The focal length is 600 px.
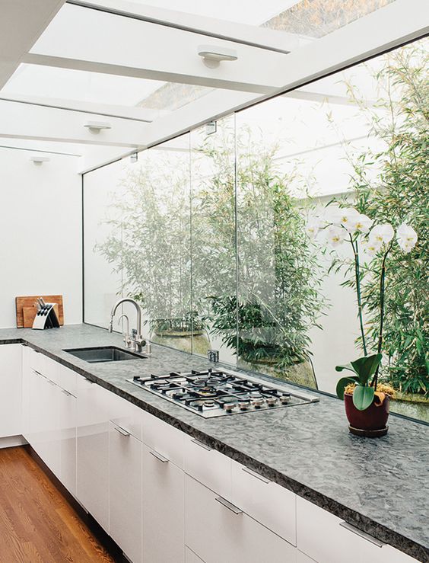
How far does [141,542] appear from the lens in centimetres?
262

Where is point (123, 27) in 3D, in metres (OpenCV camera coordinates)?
(-0.38, -1.06, 2.51)

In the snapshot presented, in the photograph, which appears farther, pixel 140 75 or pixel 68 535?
pixel 68 535

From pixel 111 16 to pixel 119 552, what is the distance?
253 cm

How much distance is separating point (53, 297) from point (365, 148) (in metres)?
3.76

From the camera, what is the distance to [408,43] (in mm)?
2184

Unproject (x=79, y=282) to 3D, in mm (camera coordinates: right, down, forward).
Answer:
(-1258, 7, 5613)

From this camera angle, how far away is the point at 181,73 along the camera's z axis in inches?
105

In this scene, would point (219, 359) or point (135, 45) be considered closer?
point (135, 45)

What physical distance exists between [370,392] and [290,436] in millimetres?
301

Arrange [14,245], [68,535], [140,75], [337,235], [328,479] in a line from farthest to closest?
[14,245], [68,535], [140,75], [337,235], [328,479]

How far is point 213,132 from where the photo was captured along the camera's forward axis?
3.56 m

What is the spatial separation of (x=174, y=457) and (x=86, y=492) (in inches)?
49.4

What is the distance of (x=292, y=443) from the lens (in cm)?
194

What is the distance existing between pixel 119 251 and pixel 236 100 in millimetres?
1943

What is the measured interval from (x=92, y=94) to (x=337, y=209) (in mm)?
1892

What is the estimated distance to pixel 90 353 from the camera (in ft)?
13.8

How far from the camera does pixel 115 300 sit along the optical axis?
492 centimetres

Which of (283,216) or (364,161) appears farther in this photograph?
(283,216)

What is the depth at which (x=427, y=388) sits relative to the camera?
7.12 feet

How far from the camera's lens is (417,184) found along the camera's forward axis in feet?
7.11

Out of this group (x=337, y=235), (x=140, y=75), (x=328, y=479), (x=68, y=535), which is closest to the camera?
(x=328, y=479)

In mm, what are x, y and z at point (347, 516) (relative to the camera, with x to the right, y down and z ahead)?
(319, 561, 1438)
